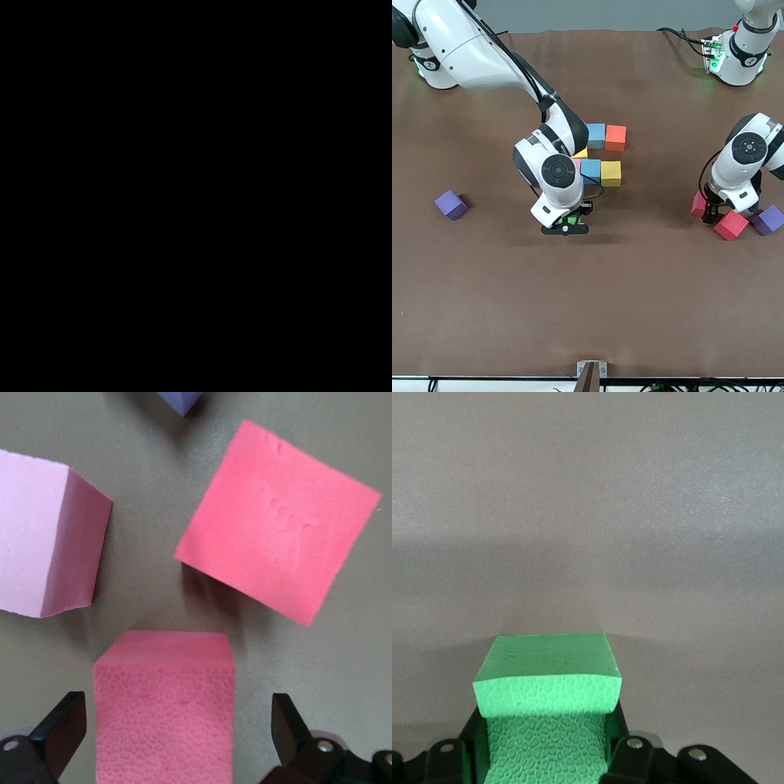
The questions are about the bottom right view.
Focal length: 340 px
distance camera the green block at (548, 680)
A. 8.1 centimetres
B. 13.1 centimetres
B
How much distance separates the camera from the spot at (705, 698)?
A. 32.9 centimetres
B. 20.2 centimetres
B
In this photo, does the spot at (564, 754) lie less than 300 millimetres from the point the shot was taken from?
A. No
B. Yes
B
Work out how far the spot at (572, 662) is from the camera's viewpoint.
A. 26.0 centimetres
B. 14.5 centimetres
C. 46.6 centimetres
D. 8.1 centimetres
B
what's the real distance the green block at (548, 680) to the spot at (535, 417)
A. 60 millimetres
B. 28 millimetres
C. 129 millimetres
C
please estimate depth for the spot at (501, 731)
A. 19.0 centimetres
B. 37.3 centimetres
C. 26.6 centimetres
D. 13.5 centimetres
D
